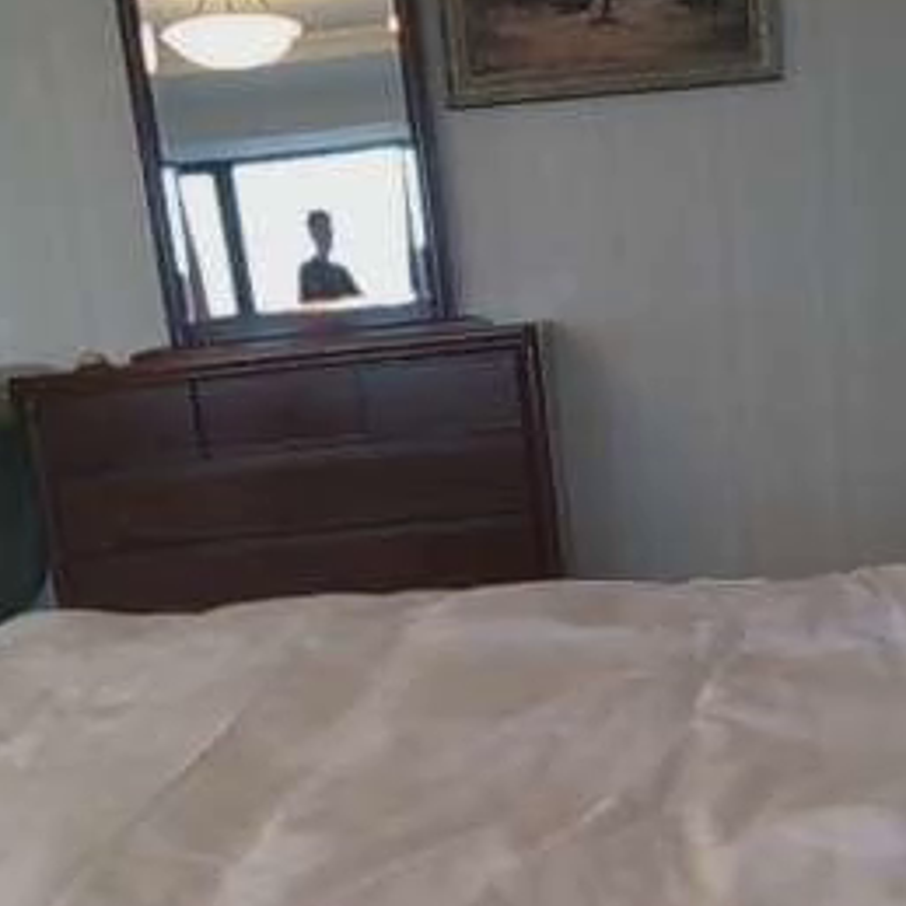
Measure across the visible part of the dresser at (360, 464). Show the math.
Real span ≈ 113.0 cm
Edge pixels: (43, 495), (548, 446)
Span in the image = sqrt((548 - 43)^2 + (495 - 446)^2) = 507 px
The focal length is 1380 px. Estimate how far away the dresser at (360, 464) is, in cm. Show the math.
Distance = focal length * real span / span in the image = 1380 * 113.0 / 507 = 307.6 cm
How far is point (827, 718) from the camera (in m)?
1.041
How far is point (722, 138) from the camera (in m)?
3.296
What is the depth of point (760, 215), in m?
3.336
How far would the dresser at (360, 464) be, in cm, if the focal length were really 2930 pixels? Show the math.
Distance = focal length * real span / span in the image = 2930 * 113.0 / 507 = 653.0 cm
